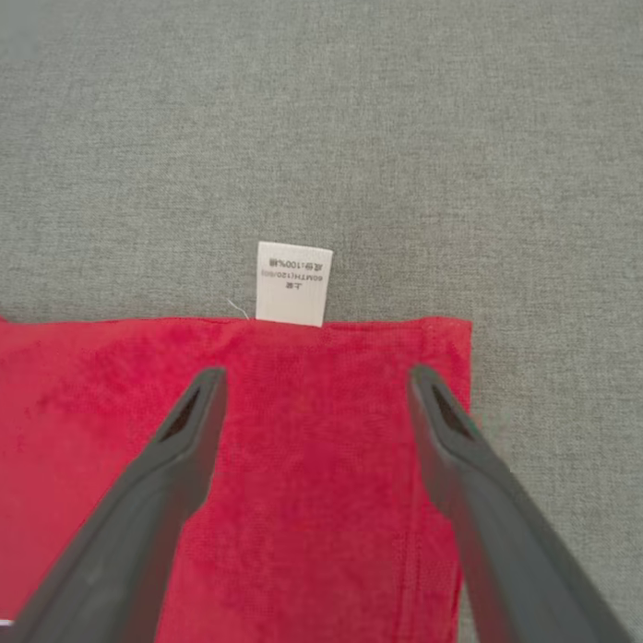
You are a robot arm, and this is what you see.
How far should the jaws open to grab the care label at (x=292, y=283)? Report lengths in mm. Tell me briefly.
The breadth of the care label at (x=292, y=283) is about 25 mm.
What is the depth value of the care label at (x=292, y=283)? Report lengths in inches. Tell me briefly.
In this image, the depth of the care label at (x=292, y=283) is roughly 6.3 in.
